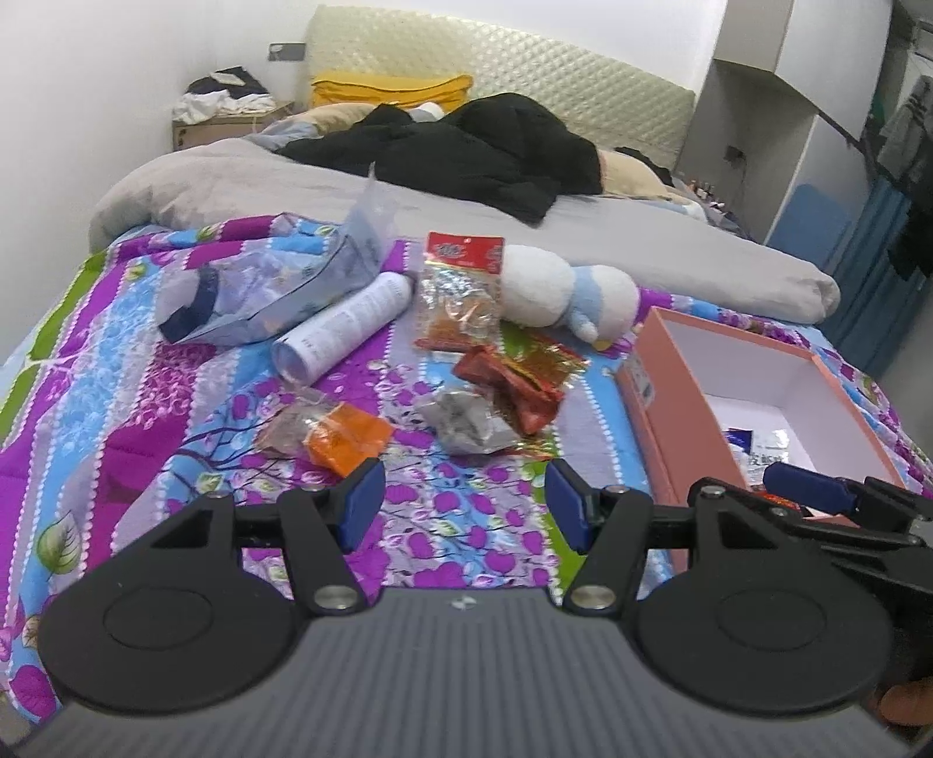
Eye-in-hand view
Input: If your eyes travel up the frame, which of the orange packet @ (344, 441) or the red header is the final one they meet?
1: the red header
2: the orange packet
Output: 1
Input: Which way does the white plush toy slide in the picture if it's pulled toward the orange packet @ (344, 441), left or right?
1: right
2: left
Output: 2
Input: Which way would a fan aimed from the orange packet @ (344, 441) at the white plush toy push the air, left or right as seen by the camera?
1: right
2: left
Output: 1
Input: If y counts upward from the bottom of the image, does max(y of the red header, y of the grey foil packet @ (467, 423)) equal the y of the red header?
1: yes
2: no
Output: 1
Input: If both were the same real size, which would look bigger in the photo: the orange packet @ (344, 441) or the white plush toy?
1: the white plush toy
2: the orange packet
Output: 2
